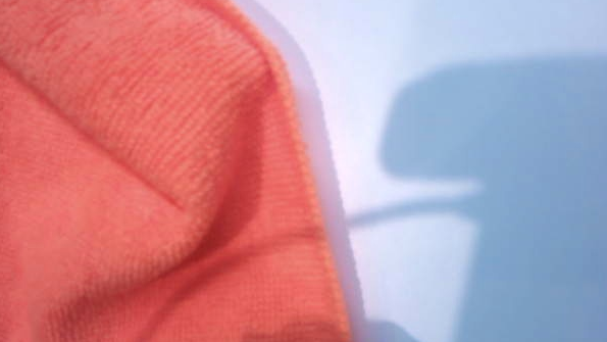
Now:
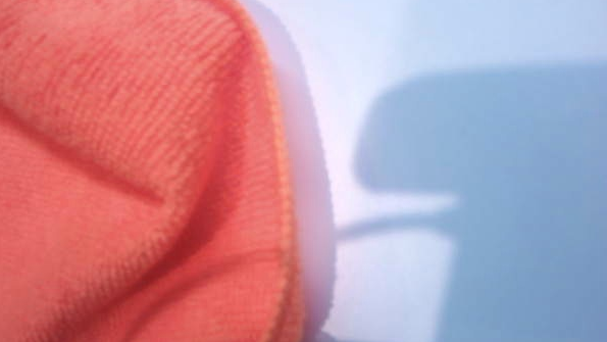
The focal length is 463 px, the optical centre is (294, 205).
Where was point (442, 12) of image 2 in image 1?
out of view
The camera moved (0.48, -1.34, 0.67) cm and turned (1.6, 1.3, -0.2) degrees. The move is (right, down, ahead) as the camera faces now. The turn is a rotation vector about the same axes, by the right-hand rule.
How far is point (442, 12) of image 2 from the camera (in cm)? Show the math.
Match in image 1: out of view, so can't triangulate
Estimated depth ≈ 10.2 cm
